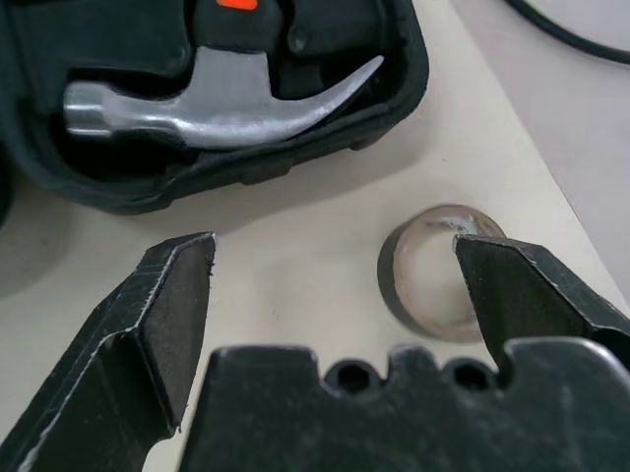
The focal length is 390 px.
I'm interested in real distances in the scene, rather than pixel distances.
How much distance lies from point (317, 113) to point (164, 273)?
0.083 m

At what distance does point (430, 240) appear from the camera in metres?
0.146

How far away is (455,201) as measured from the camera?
164 mm

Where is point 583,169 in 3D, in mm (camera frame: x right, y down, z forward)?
(127, -30, 183)

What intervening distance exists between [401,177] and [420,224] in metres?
0.025

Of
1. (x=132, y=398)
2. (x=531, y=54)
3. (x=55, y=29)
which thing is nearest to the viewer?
(x=132, y=398)

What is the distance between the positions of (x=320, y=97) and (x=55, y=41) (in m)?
0.085

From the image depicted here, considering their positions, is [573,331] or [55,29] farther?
[55,29]

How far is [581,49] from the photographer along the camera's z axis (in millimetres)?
197

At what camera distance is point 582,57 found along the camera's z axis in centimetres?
19.7

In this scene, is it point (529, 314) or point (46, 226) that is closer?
point (529, 314)

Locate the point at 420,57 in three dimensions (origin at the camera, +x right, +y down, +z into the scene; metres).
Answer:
(0.039, -0.063, 0.140)

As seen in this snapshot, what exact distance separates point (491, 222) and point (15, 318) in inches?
6.66

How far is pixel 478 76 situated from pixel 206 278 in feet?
0.518

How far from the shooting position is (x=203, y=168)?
119 mm

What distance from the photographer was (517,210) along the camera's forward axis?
6.63 inches

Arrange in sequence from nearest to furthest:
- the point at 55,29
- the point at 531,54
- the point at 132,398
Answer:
the point at 132,398 → the point at 55,29 → the point at 531,54

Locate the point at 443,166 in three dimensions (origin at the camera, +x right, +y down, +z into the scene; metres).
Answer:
(0.056, -0.028, 0.165)

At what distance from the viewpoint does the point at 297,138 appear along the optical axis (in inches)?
4.97

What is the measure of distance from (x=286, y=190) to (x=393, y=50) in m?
0.064

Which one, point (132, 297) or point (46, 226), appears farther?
point (46, 226)

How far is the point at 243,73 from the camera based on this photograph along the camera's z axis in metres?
0.132

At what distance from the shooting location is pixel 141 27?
127 mm
